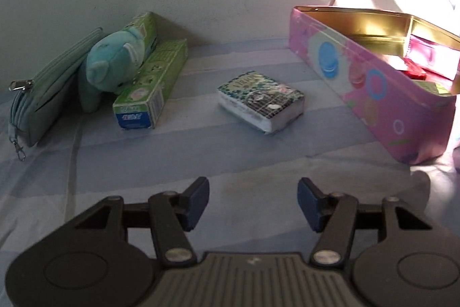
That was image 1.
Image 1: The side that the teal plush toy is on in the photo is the left.
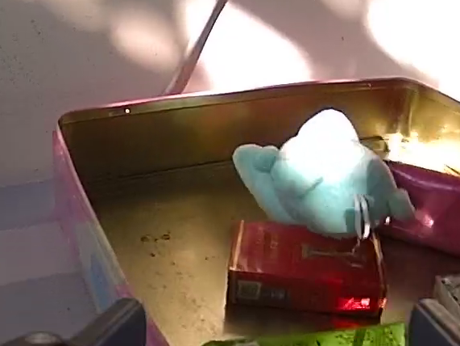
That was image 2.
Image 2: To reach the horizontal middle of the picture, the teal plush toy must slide left.
